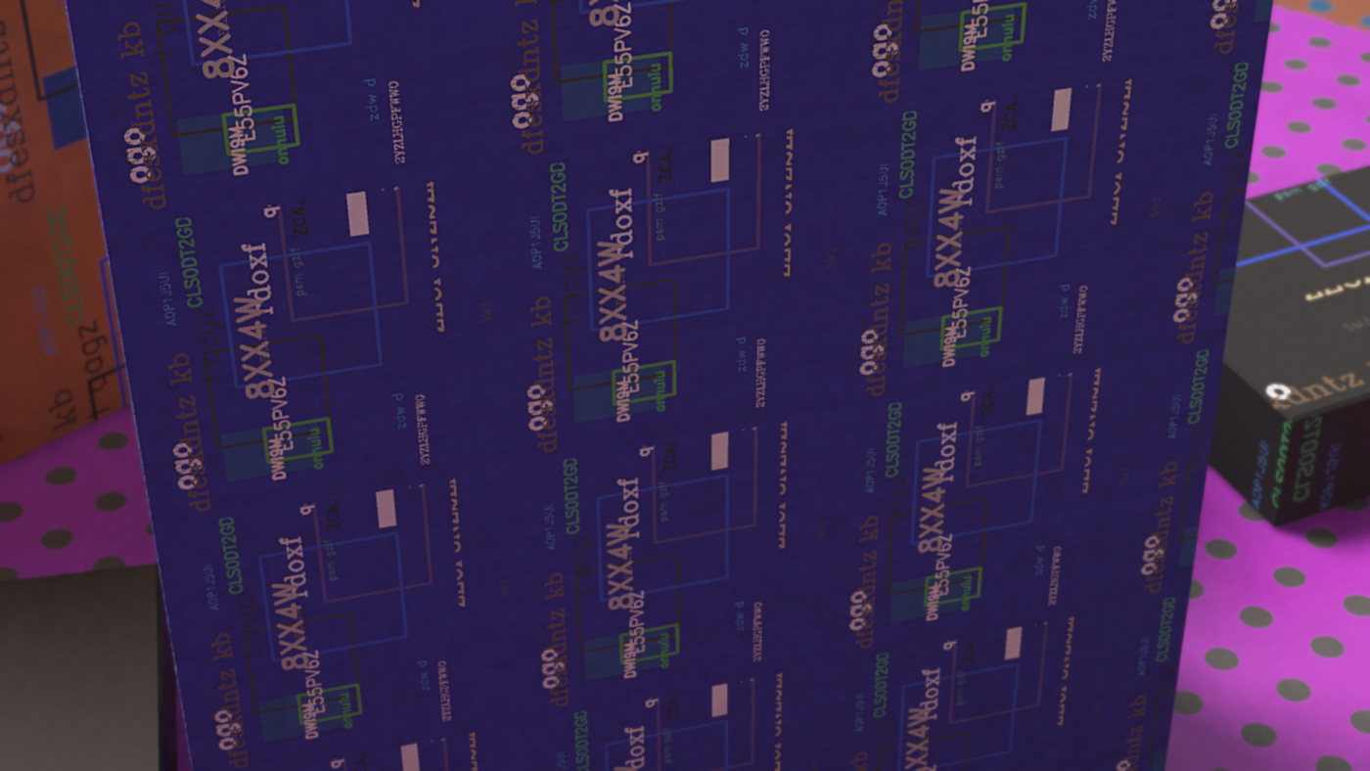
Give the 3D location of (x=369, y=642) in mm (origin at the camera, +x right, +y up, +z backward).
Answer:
(-48, -39, -394)

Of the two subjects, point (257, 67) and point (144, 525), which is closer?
point (257, 67)

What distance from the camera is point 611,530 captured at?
0.39 metres

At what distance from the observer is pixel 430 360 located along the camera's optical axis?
1.204 ft

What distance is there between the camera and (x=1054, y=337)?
39.6cm

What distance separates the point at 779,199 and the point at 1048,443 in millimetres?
70

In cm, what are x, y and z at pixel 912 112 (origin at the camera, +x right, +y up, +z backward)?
(3.2, 3.9, -36.5)

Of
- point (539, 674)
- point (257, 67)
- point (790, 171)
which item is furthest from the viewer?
point (539, 674)

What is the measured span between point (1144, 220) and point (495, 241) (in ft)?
0.33

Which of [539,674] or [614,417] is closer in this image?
[614,417]

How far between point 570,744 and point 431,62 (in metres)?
0.13

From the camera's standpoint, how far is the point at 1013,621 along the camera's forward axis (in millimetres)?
429

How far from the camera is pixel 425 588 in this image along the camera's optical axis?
1.282 ft

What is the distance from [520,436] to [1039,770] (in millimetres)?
128

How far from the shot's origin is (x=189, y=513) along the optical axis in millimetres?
371

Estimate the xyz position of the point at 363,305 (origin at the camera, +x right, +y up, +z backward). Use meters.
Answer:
(-0.045, 0.011, -0.359)

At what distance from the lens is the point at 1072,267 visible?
38.9 centimetres

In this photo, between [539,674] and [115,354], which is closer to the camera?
[539,674]

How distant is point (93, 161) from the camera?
335mm

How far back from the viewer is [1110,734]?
1.480 feet

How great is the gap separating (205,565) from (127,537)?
167 millimetres

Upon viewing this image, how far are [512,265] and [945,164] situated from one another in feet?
0.21

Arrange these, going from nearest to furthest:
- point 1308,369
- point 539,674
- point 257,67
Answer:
point 257,67
point 539,674
point 1308,369
